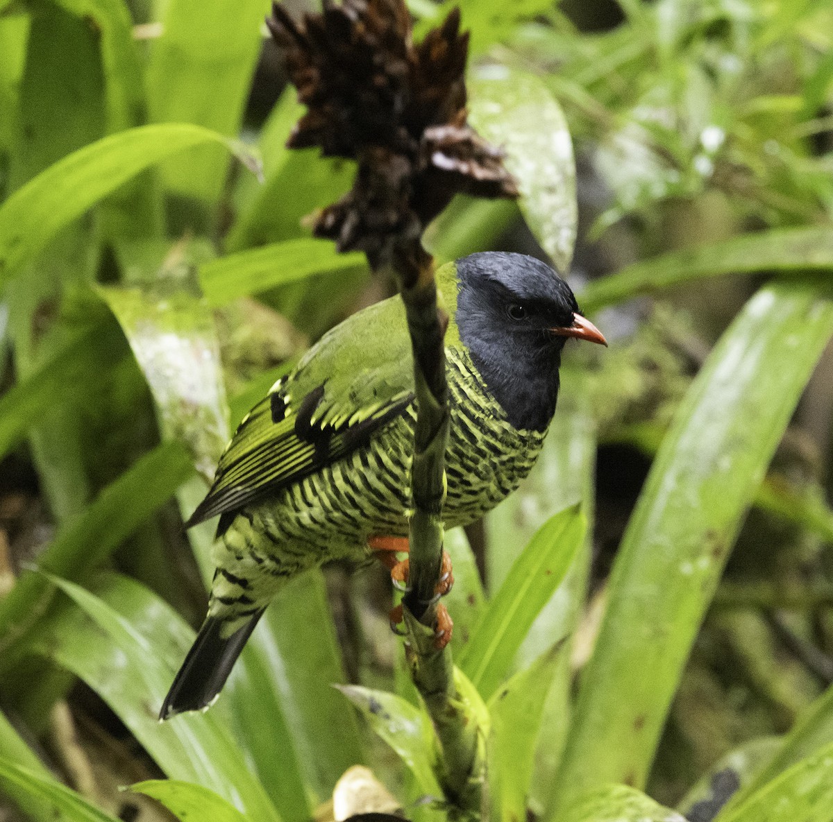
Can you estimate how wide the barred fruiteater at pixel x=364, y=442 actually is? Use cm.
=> The barred fruiteater at pixel x=364, y=442: about 7.9 centimeters.
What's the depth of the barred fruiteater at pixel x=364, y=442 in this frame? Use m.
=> The barred fruiteater at pixel x=364, y=442 sits about 0.490 meters away.
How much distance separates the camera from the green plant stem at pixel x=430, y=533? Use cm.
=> It's roughly 38.4 centimeters from the lens.
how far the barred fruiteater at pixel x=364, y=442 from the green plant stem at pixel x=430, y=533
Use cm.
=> Looks like 11.1 centimeters.
